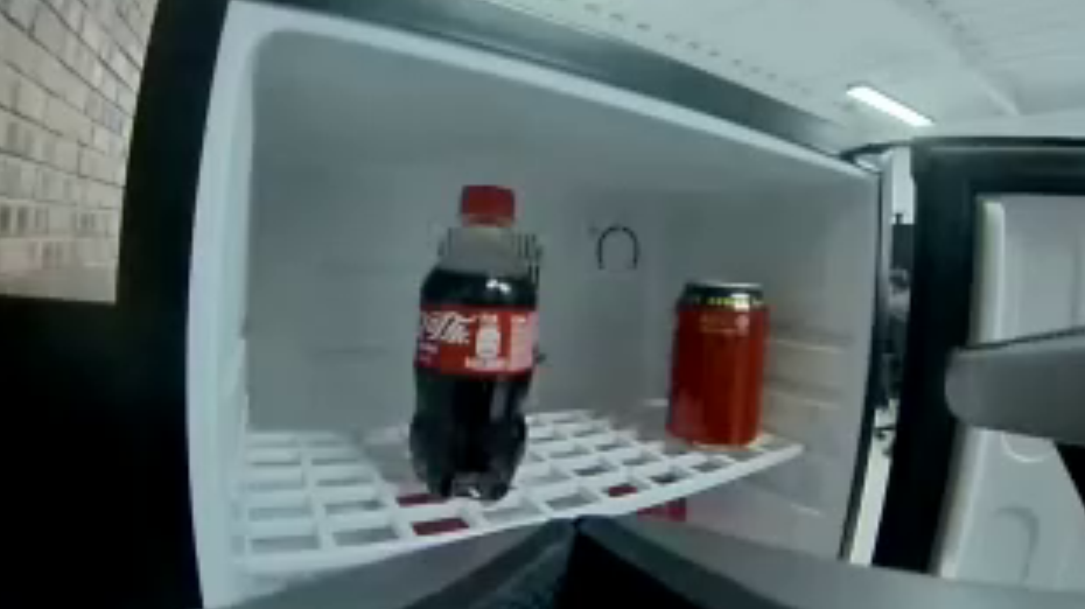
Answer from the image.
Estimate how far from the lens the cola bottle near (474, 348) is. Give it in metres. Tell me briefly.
Looks like 0.242 m.
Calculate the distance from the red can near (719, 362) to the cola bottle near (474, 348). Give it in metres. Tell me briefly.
Just about 0.171 m.
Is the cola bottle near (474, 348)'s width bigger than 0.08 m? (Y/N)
N
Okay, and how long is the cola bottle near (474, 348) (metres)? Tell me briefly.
I'd say 0.151 m.
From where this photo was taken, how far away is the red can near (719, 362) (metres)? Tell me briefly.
About 0.332 m.
